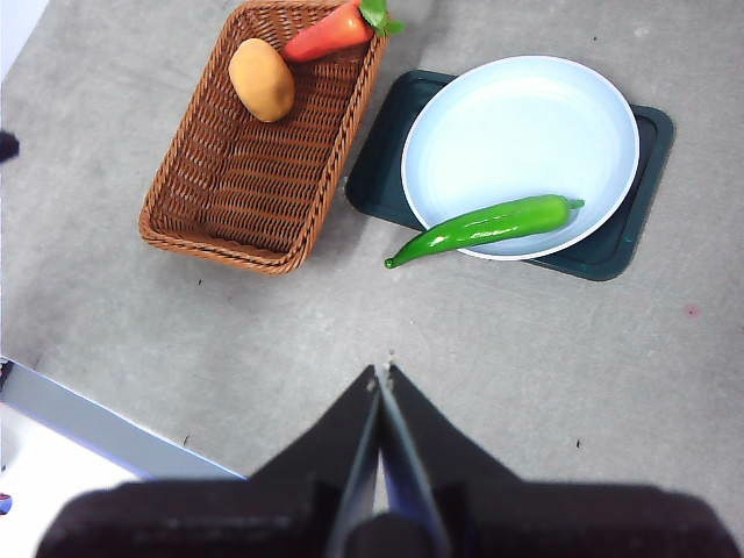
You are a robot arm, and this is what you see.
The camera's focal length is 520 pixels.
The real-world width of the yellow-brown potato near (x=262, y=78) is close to 6 cm.
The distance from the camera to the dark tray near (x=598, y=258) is 43 cm.
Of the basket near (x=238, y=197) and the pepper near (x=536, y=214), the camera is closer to the pepper.
